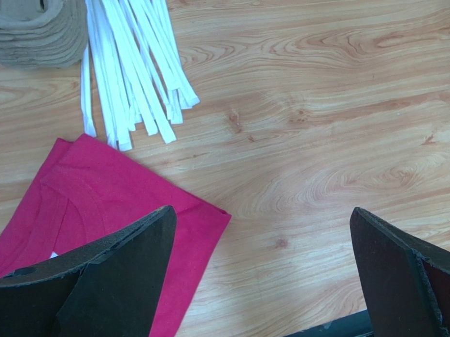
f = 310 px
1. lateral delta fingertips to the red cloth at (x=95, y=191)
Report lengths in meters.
left by 0.194 m
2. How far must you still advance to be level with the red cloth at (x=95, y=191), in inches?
5.3 in
